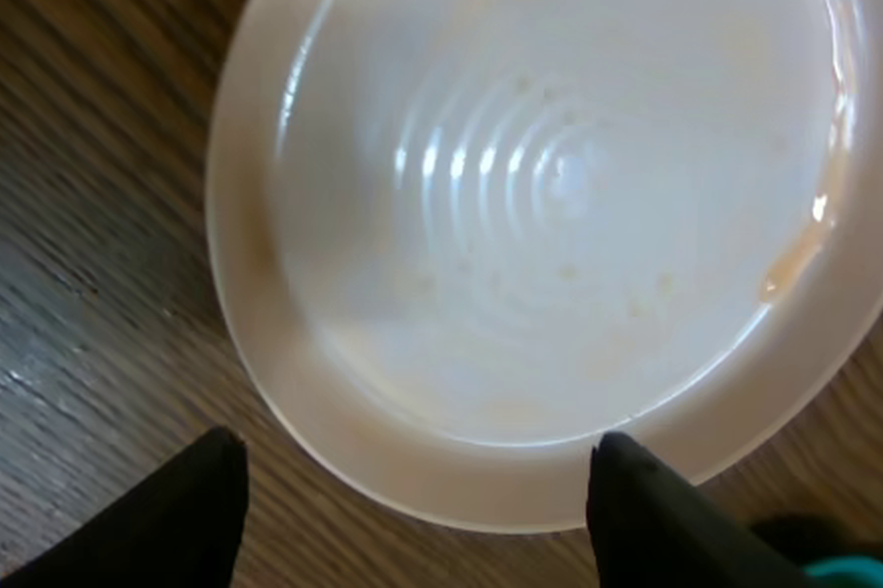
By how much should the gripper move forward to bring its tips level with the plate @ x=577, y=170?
8.3cm
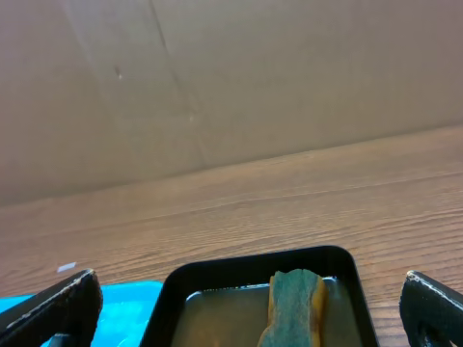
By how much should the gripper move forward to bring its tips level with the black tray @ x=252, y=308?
15.4cm
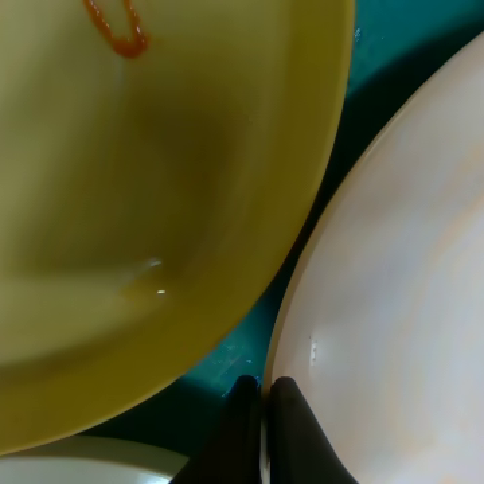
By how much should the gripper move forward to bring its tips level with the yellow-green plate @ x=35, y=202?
2.2cm
